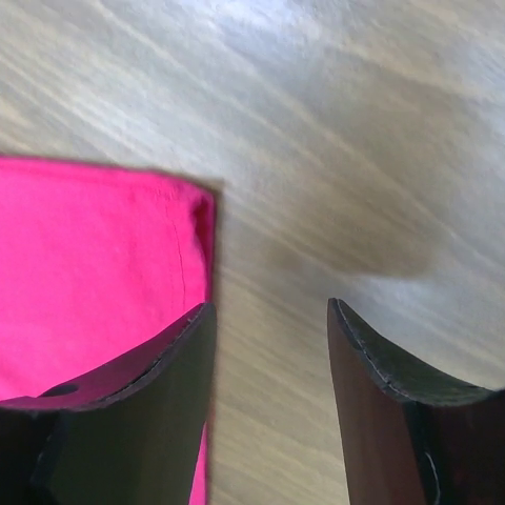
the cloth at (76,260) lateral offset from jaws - Left 3.7 in
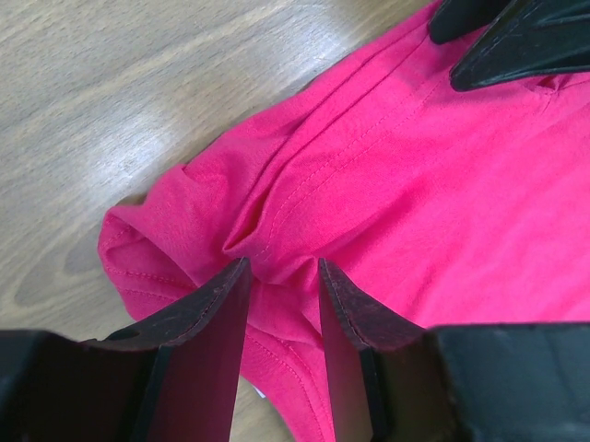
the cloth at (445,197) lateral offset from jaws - Right 3.3 in
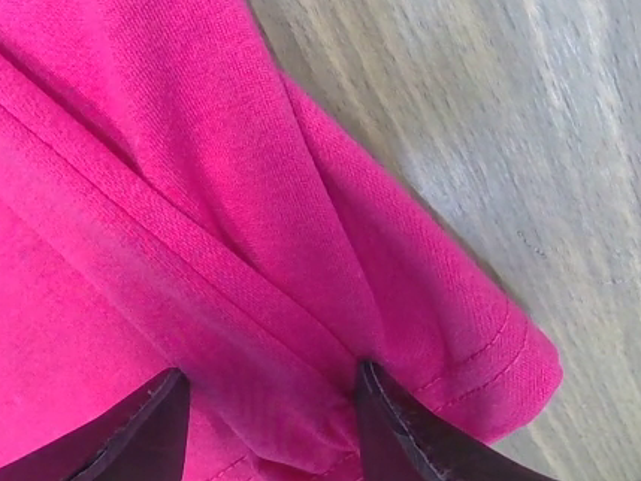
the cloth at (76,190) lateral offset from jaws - Left 1.6 in
